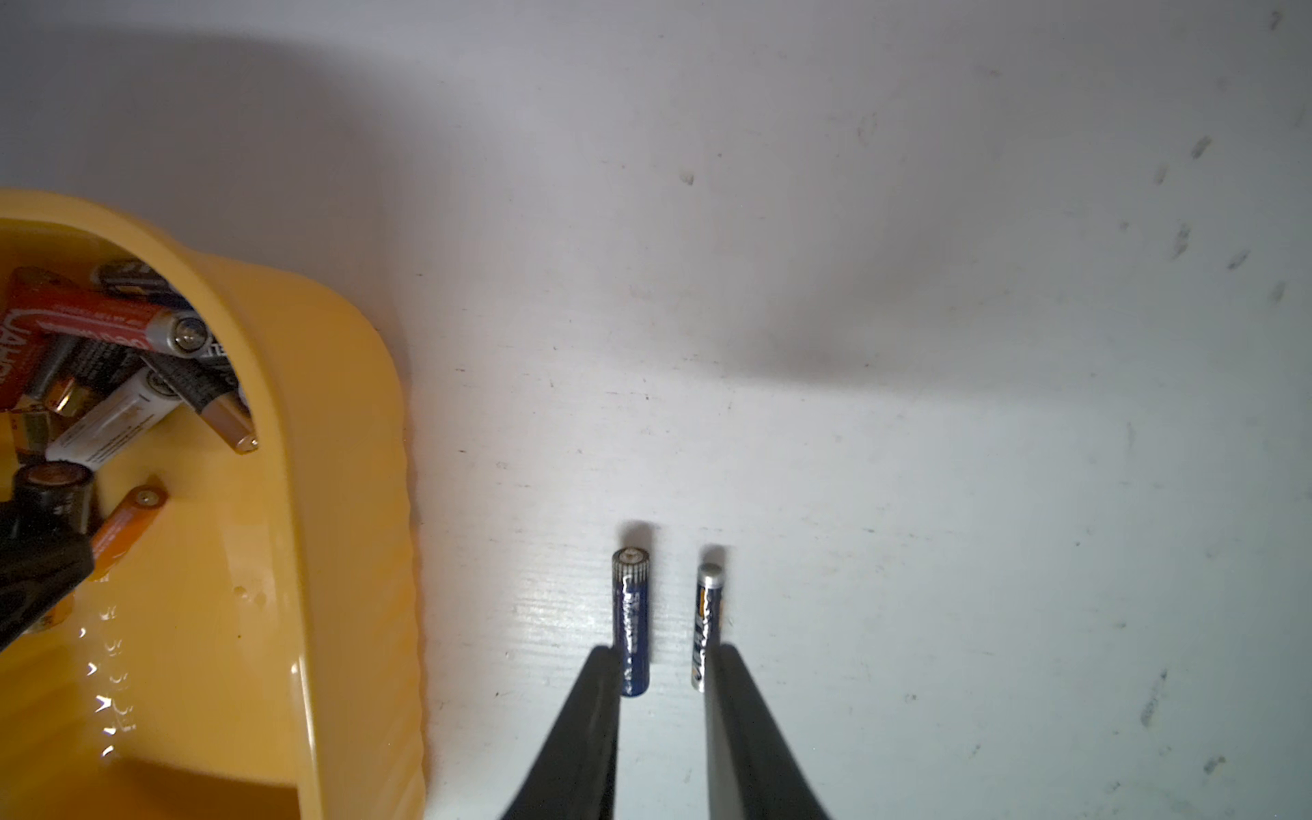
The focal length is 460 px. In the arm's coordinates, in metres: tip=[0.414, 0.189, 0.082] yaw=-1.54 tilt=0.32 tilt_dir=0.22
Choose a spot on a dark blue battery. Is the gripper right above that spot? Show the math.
Dark blue battery: at (631, 562)
Spot straight below the gripper: (669, 532)
Offset right in the image ≈ -0.012 m
Offset up in the image ≈ -0.007 m
Image right, in the arm's axes = (cos(yaw), sin(yaw)) = (cos(-1.54), sin(-1.54)) = (0.031, -1.000)
Image up, in the arm's axes = (-sin(yaw), cos(yaw)) = (1.000, 0.031)
Move = offset right · image right + offset up · image up = -0.012 · (0.031, -1.000) + (-0.007) · (1.000, 0.031) = (-0.007, 0.012) m
New position = tip + move = (0.414, 0.189) + (-0.007, 0.012) = (0.407, 0.201) m
Distance to move = √((-0.007)² + 0.012²) = 0.014 m
Lined up (within 0.02 m)? 0.014 < 0.02, so yes
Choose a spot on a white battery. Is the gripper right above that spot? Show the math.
White battery: at (134, 408)
Spot straight below the gripper: (669, 532)
Offset right in the image ≈ -0.178 m
Offset up in the image ≈ 0.039 m
Image right, in the arm's axes = (cos(yaw), sin(yaw)) = (cos(-1.54), sin(-1.54)) = (0.031, -1.000)
Image up, in the arm's axes = (-sin(yaw), cos(yaw)) = (1.000, 0.031)
Move = offset right · image right + offset up · image up = -0.178 · (0.031, -1.000) + 0.039 · (1.000, 0.031) = (0.033, 0.179) m
New position = tip + move = (0.414, 0.189) + (0.033, 0.179) = (0.447, 0.368) m
Distance to move = √(0.033² + 0.179²) = 0.182 m
Lined up (within 0.02 m)? 0.182 ≥ 0.02, so no
